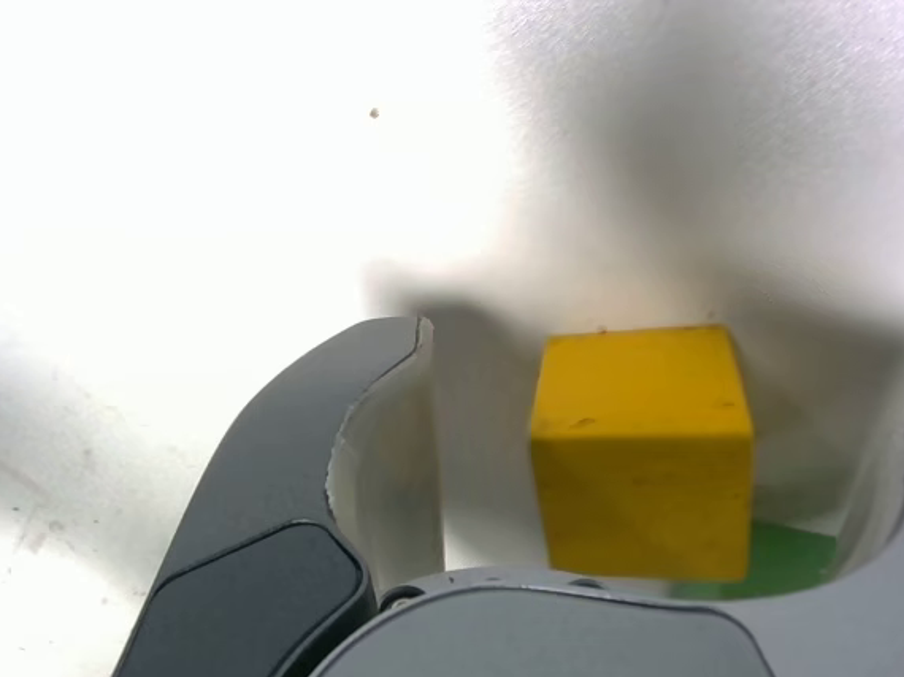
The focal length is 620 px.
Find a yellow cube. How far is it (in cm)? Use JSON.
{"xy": [644, 452], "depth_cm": 11.7}
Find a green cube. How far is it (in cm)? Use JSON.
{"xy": [771, 555], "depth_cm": 16.0}
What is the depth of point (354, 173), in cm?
14.2
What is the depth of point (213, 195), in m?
0.15
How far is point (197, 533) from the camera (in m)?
0.07
